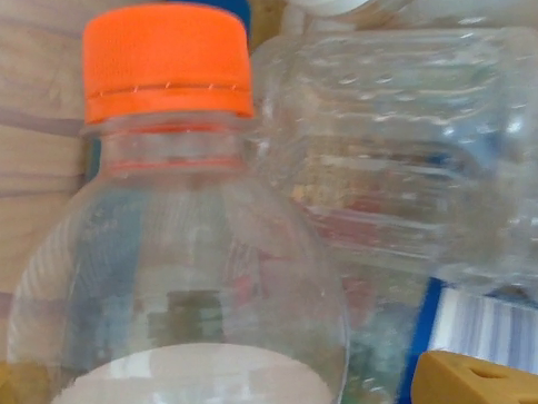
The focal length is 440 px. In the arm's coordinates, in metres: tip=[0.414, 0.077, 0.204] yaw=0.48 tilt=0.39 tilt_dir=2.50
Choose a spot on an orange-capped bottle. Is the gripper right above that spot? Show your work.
Orange-capped bottle: at (177, 313)
Going straight down, the gripper lands at: (230, 375)
Gap right in the picture ~ -0.004 m
Gap up in the picture ~ 0.020 m
Picture right, in the arm's axes = (cos(yaw), sin(yaw)) = (cos(0.48), sin(0.48)) = (0.887, 0.462)
Picture up, in the arm's axes = (-sin(yaw), cos(yaw)) = (-0.462, 0.887)
Move = gap right * picture right + gap up * picture up = -0.004 * (0.887, 0.462) + 0.020 * (-0.462, 0.887) = (-0.013, 0.016) m
New position = tip + move = (0.414, 0.077) + (-0.013, 0.016) = (0.401, 0.093) m
Length of the move = sqrt((-0.013)**2 + 0.016**2) = 0.021 m
Lined up (within 0.02 m)? 0.021 >= 0.02, so no
